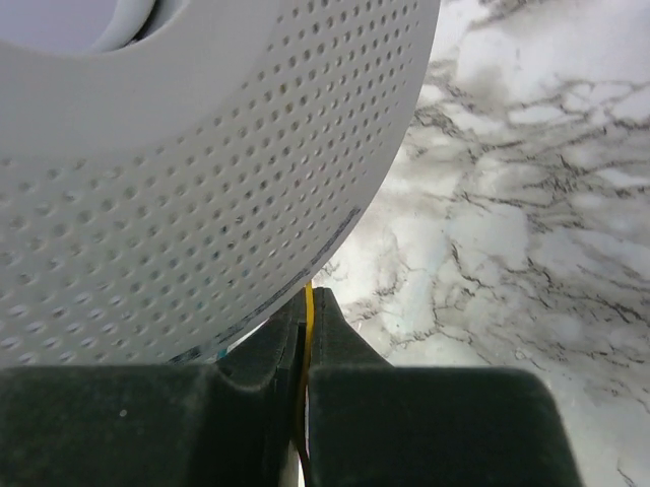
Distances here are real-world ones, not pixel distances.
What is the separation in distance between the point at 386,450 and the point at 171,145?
69mm

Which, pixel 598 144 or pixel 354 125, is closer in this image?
pixel 354 125

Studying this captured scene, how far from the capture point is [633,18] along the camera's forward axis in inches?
6.22

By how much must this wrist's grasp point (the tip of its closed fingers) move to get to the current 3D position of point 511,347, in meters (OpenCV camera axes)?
(0.090, 0.027, 0.031)

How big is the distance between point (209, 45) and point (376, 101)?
0.050 metres

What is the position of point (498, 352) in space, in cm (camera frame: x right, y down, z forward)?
(8.0, 5.0, 18.5)

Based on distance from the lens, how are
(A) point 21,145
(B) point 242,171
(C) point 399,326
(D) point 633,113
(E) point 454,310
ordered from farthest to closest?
(C) point 399,326, (E) point 454,310, (D) point 633,113, (B) point 242,171, (A) point 21,145

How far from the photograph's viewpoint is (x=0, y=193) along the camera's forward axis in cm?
6.3

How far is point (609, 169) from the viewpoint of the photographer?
0.158 meters

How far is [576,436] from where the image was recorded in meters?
0.157

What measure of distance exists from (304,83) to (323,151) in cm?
1.8

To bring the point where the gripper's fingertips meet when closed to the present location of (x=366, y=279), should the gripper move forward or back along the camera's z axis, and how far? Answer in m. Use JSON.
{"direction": "forward", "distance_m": 0.105}

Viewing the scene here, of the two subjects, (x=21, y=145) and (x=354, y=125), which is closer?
(x=21, y=145)

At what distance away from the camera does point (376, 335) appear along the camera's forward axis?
24.3 centimetres

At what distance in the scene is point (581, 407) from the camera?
15.7 cm

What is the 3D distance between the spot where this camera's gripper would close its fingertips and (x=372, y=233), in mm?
114

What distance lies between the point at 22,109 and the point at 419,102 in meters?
0.212

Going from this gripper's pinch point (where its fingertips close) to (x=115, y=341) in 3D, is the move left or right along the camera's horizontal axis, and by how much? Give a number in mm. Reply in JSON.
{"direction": "left", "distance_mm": 41}

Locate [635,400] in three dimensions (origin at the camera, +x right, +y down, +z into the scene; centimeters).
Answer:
(11.3, 5.7, 14.5)

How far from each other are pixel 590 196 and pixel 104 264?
17.6 centimetres

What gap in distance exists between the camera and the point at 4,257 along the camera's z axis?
0.217 feet

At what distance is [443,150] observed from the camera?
0.220 m

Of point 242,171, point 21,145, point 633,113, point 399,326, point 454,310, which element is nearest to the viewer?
point 21,145

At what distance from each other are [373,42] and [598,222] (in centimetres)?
12.2

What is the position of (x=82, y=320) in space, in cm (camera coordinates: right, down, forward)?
(-5.0, 1.5, 8.0)

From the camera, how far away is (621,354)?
0.149m

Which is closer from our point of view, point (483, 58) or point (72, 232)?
point (72, 232)
